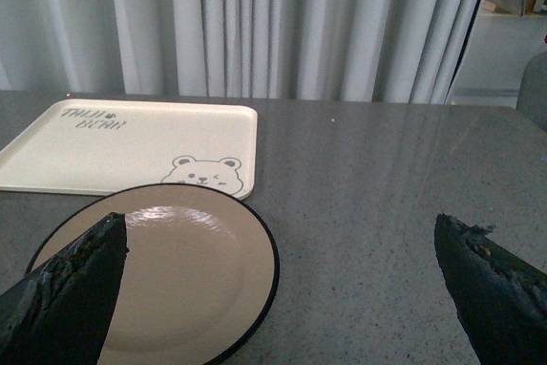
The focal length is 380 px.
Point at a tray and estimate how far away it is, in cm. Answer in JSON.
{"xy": [87, 145], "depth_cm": 58.9}
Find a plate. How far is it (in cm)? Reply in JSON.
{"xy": [201, 273], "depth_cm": 36.6}
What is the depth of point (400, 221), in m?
0.45
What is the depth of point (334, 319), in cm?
33.7
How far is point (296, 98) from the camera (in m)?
0.77
